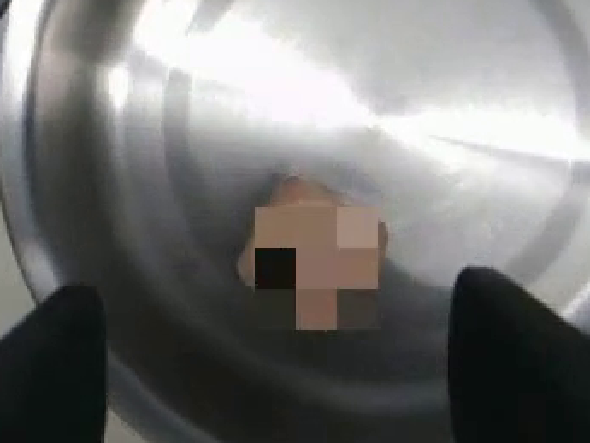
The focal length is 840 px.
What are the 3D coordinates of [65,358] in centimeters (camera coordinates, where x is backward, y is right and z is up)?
(-9.8, -2.6, -1.6)

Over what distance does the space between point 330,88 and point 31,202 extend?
86 mm

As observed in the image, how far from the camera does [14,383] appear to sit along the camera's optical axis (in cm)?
8.7

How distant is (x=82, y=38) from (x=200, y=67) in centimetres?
3.5

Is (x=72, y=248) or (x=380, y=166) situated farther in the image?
(x=380, y=166)

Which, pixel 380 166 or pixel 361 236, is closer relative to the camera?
pixel 361 236

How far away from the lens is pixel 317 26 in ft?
0.739

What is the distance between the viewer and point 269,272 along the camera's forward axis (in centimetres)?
20.0

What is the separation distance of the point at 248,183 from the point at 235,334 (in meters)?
0.040

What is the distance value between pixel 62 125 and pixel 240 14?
0.059 m

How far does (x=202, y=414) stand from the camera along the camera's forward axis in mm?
197

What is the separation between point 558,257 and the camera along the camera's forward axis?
0.751 feet

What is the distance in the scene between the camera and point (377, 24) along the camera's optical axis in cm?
22.5

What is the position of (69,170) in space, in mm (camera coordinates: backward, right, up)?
(-202, -55, 12)

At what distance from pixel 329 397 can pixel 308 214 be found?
2.16 inches

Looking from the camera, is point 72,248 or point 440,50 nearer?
point 72,248

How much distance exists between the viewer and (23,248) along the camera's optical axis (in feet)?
0.609

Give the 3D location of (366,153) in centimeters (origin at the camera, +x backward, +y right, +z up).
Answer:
(-22.7, 1.9, 1.8)

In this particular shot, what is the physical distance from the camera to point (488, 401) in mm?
105

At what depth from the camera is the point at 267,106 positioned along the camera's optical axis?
0.743ft

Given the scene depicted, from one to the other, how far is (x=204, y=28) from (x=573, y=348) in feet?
0.508
